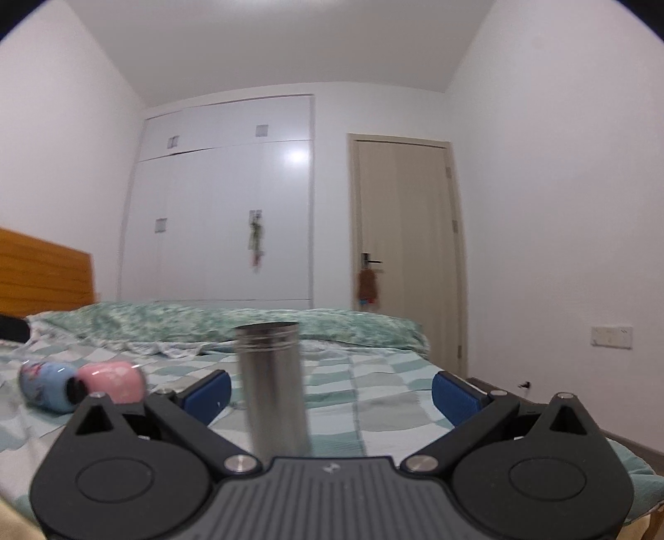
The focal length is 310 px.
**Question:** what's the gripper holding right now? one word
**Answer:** nothing

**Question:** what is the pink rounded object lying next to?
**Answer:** it's next to a light blue rounded object on the bed.

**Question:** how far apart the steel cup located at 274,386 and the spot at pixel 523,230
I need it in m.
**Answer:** Around 1.82 m.

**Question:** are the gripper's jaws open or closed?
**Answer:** the gripper is open.

